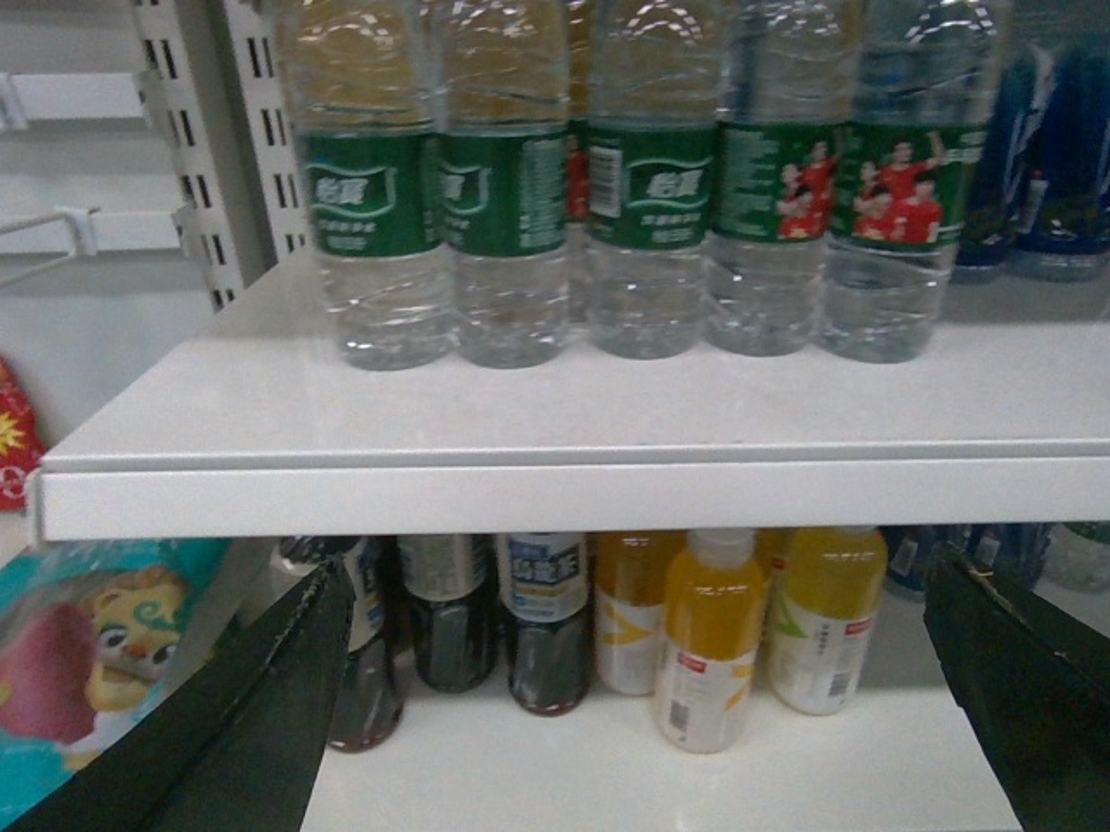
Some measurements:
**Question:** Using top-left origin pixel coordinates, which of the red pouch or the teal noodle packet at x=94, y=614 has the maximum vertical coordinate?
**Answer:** the teal noodle packet

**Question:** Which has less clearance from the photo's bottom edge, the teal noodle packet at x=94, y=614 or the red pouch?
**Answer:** the teal noodle packet

